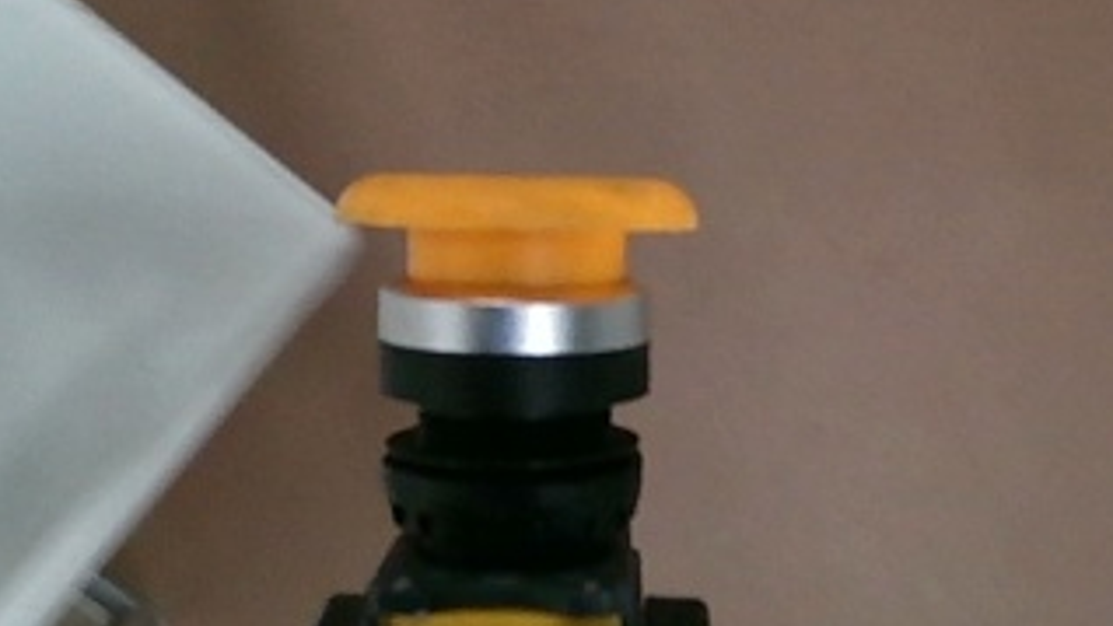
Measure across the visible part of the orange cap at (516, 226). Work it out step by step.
Actual size: about 1.2 cm
Edges: (516, 176), (516, 295)
Size in the image = 295 - 176 = 119 px
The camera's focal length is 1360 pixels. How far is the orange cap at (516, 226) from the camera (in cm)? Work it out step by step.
Distance from the camera = focal length * actual size / size in the image = 1360 * 1.2 / 119 = 13.7 cm
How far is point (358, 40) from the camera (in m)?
0.512
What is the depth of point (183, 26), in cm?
51.0
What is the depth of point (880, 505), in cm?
51.0
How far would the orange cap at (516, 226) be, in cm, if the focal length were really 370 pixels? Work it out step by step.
Distance from the camera = focal length * actual size / size in the image = 370 * 1.2 / 119 = 3.7 cm
